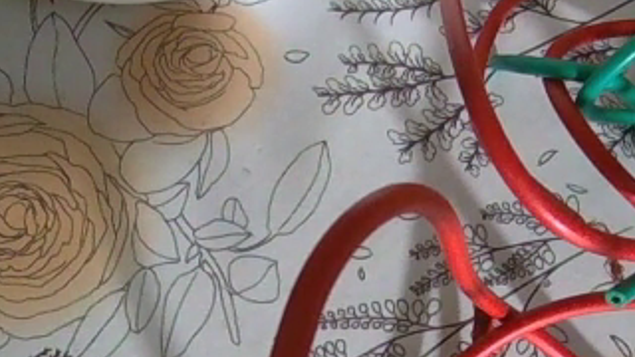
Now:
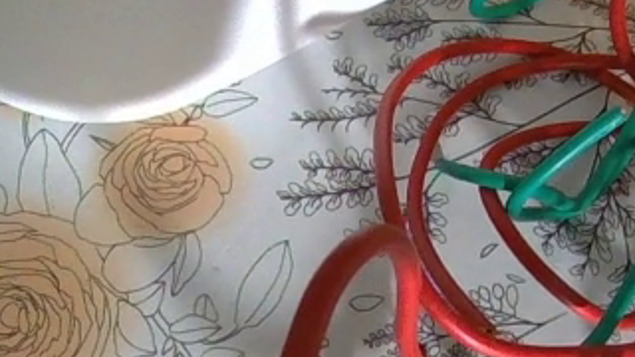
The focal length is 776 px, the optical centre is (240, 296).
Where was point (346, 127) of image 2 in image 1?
[390, 20]
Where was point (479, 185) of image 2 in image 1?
[543, 77]
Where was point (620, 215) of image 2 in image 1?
out of view
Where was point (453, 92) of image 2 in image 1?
out of view
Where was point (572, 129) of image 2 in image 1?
out of view
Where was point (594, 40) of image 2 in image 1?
out of view
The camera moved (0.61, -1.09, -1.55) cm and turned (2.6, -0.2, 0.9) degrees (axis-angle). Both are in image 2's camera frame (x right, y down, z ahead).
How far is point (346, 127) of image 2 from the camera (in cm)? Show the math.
In image 1: (390, 20)
Lens distortion: small
With the camera's turn undone = (390, 20) rotated by (-2.6, 0.2, -0.9) degrees = (387, 57)
Disparity in y = 57 - 127 = -70 px
Pixels from centre = 57 - 296 = -239 px
Depth = (focal length × move down - pixels from centre × move ahead) / disparity = (776 × (-1.09) - (-239) × (-1.55)) / (-70) = (-845.84 - 370.45) / (-70) = -1216.29 / (-70) = 17.4 cm
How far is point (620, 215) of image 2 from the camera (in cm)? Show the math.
In image 1: out of view, so can't triangulate
Depth ≈ 16.6 cm
